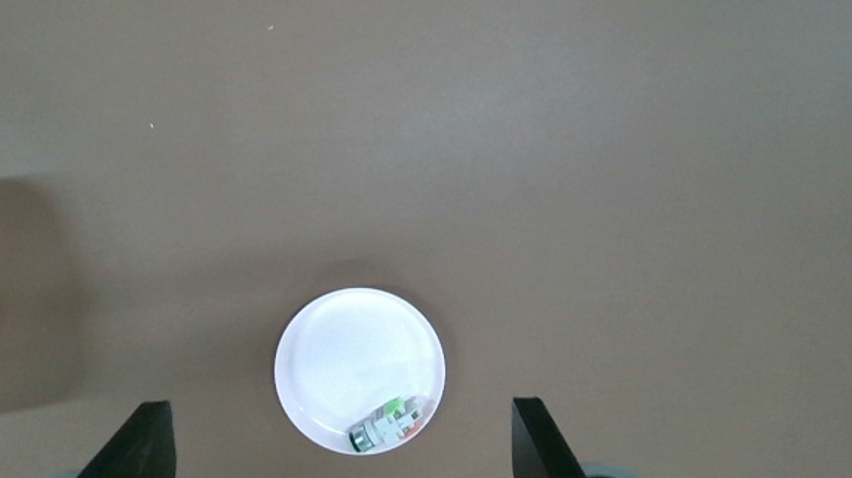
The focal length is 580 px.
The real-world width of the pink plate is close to 18.5 cm.
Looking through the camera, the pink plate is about 63.0 cm away.
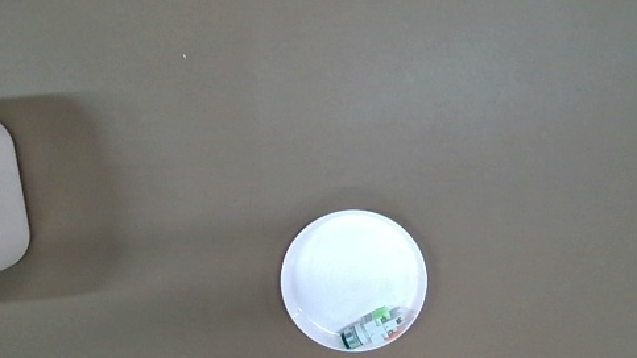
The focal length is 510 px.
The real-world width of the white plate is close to 18.7 cm.
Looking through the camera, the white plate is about 65.1 cm away.
